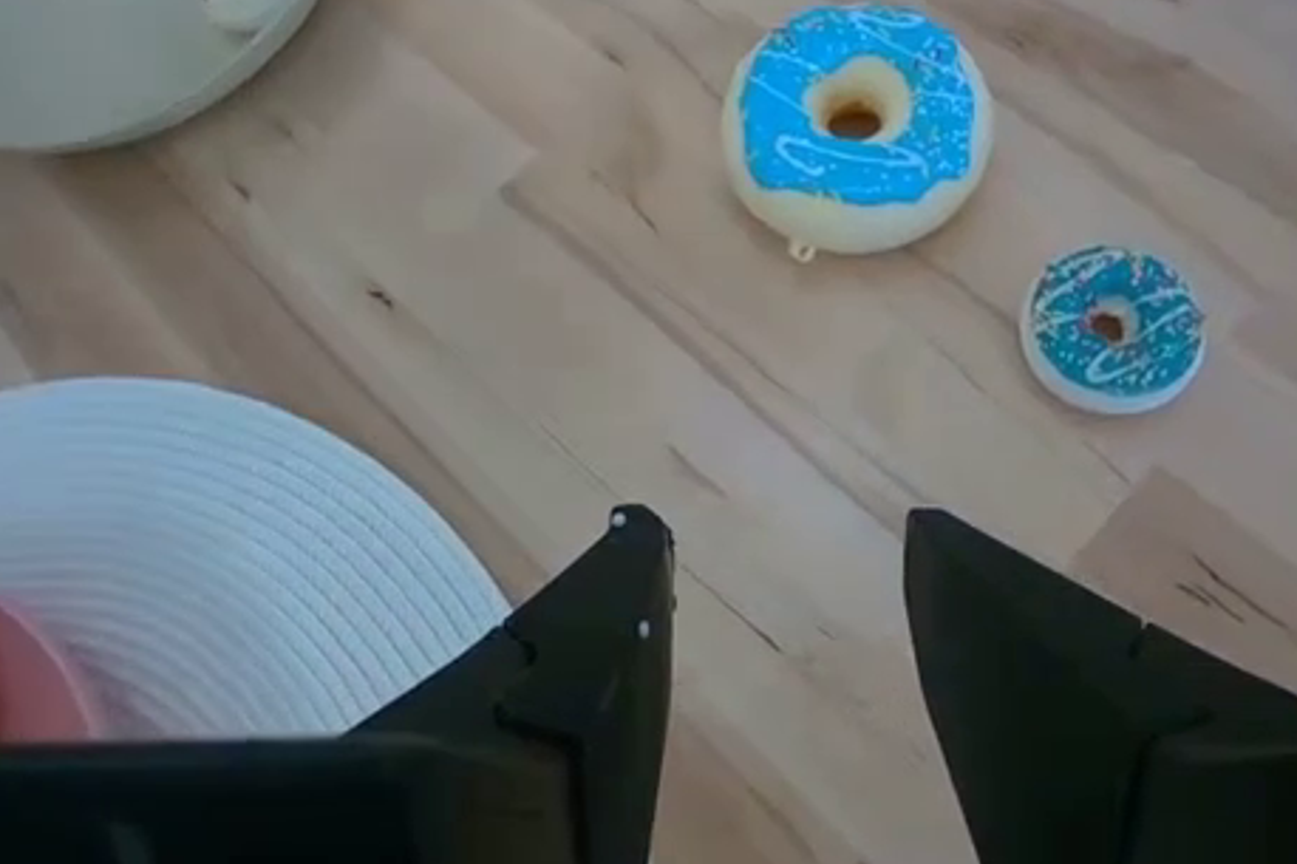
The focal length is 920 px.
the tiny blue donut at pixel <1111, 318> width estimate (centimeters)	4.8
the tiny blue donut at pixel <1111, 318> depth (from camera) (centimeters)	25.8
